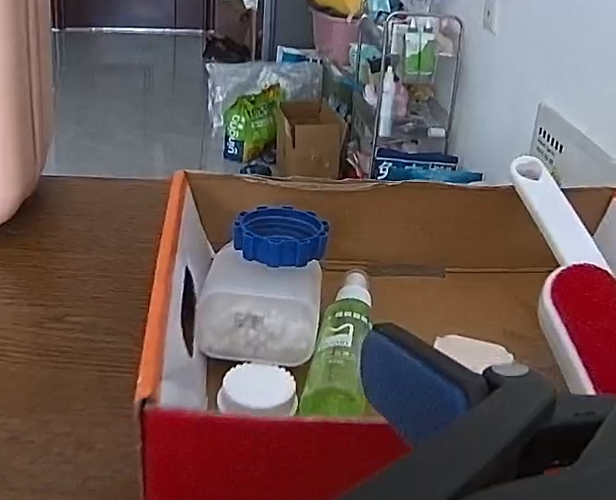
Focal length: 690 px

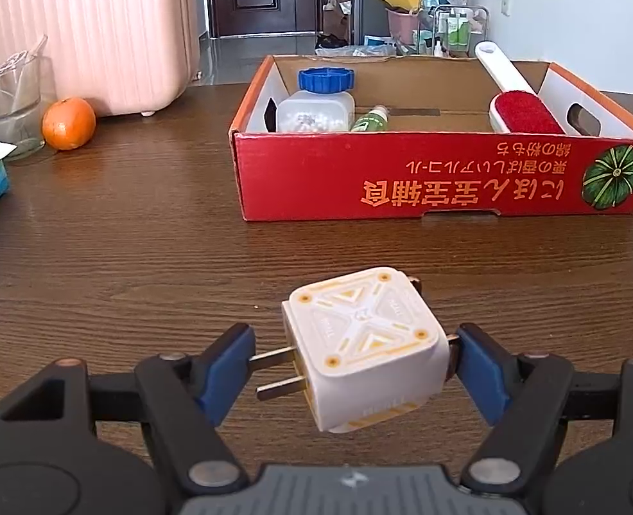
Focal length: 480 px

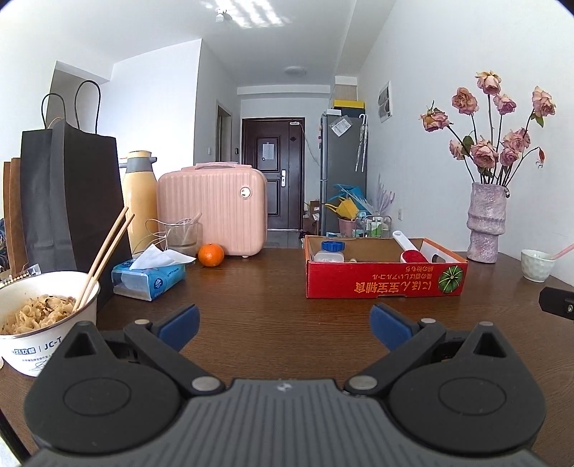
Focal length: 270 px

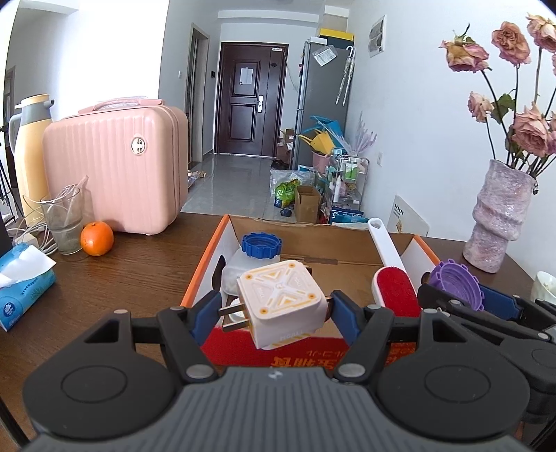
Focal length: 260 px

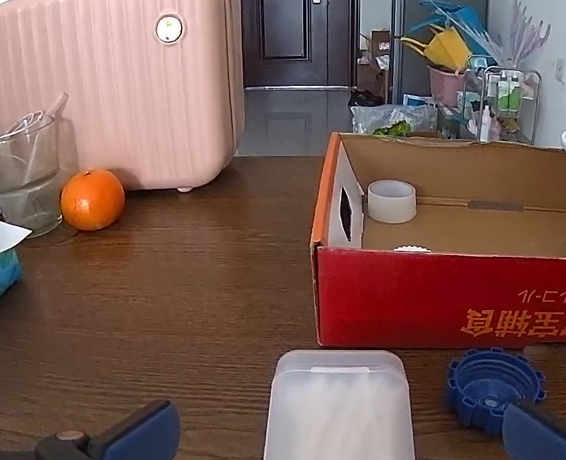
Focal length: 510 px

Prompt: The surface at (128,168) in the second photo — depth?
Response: 1.5 feet

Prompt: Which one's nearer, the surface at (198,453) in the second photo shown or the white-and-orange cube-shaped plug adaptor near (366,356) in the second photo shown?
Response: the surface at (198,453) in the second photo shown

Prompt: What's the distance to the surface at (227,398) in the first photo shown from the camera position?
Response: 1.1 feet

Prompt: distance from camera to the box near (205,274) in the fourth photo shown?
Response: 0.9 feet

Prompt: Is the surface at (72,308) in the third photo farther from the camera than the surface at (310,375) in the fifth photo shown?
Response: yep

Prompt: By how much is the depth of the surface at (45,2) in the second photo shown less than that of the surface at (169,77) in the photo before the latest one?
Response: 6.1 feet

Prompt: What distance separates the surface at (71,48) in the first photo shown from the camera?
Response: 13.1 feet

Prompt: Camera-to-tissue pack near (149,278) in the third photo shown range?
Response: 1.4 feet

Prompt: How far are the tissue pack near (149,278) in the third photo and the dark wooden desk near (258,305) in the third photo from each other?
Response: 0.7 feet

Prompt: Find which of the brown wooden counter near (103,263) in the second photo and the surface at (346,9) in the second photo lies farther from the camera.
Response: the surface at (346,9) in the second photo

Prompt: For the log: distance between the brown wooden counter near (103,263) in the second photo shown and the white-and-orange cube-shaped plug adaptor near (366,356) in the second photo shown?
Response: 0.8 feet

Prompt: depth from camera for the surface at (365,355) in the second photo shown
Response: 0.4 feet

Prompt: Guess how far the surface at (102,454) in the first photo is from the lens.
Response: 1.0 feet

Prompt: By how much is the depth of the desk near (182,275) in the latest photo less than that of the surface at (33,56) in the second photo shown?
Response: 0.2 feet

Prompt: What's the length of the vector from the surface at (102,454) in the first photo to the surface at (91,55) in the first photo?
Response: 12.9 feet

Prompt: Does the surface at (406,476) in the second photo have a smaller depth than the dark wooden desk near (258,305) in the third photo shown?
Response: yep

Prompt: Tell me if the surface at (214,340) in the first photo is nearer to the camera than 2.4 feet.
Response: yep

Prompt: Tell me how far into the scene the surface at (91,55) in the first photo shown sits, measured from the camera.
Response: 12.6 feet

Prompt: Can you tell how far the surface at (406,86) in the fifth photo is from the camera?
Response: 9.7 feet

